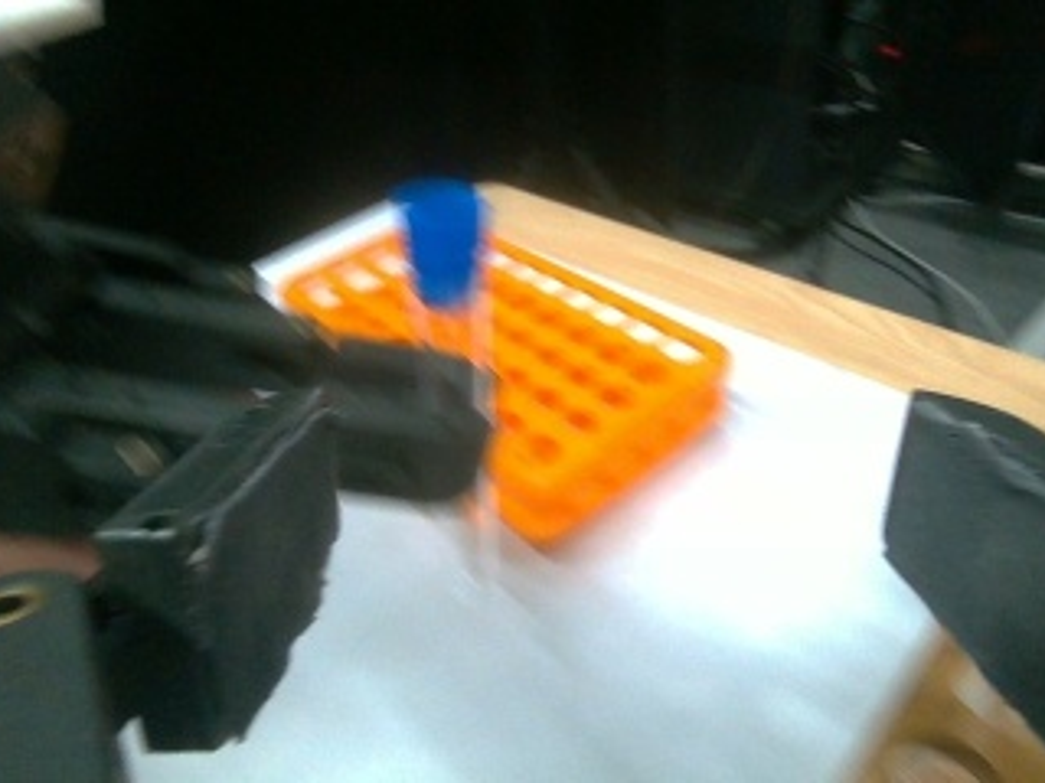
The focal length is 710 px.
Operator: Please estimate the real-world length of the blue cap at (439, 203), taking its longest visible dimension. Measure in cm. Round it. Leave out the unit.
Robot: 2
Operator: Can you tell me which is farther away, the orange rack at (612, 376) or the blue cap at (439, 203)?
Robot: orange rack
